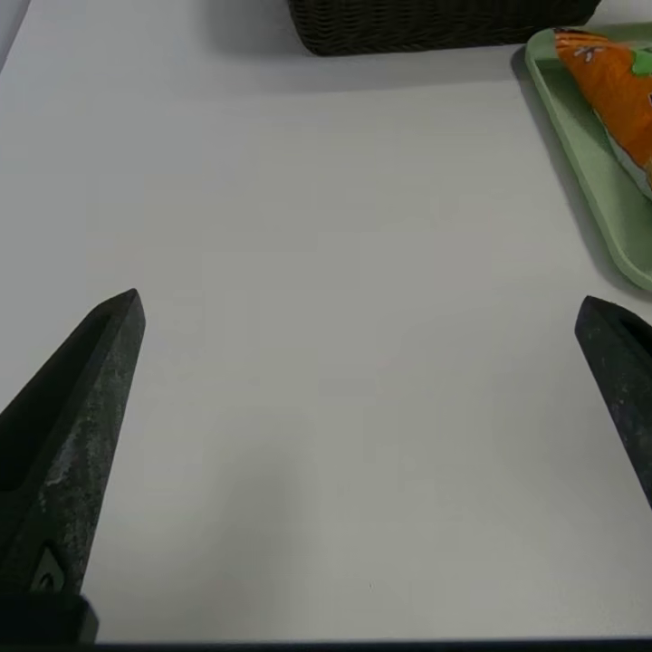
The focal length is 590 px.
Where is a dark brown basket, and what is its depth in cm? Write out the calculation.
Location: (343, 25)
Opposite edges: (295, 28), (547, 28)
Size in pixels = 547 - 295 = 252 px
Actual size ~ 20.1 cm
Distance = focal length * actual size / size in pixels = 590 * 20.1 / 252 = 47.1 cm
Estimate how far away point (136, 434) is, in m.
0.295
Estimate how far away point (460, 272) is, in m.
0.343
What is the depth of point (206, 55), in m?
0.480
